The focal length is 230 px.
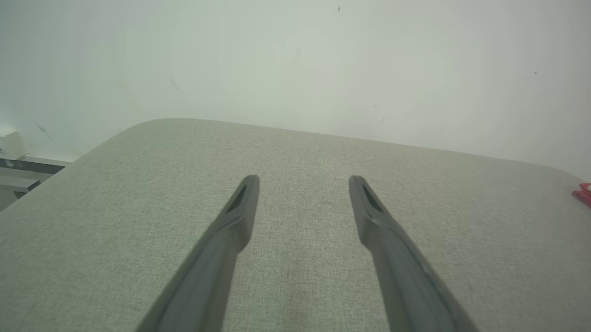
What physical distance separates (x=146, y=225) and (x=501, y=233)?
407mm

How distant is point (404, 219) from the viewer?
0.266m

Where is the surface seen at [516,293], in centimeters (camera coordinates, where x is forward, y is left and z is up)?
(20.8, -21.6, -11.7)

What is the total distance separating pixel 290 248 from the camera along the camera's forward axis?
217 millimetres

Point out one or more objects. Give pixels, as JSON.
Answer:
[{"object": "garment", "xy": [582, 193]}]

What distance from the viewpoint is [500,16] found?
51.8cm

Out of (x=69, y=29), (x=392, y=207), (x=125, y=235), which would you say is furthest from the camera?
(x=69, y=29)

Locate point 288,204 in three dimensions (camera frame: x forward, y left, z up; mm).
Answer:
(263, 9, -34)

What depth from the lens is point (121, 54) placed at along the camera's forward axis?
54.9 centimetres

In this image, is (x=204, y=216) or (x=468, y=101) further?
(x=468, y=101)

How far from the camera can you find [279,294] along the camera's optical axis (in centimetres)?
18.4

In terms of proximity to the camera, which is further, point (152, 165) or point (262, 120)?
point (262, 120)

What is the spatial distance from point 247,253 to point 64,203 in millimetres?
219

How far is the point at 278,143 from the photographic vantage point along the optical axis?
1.298ft

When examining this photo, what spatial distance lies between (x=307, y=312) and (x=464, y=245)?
0.643ft

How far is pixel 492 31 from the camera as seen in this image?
0.536m

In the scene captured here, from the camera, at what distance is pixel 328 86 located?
0.608 metres

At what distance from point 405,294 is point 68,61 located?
0.866m
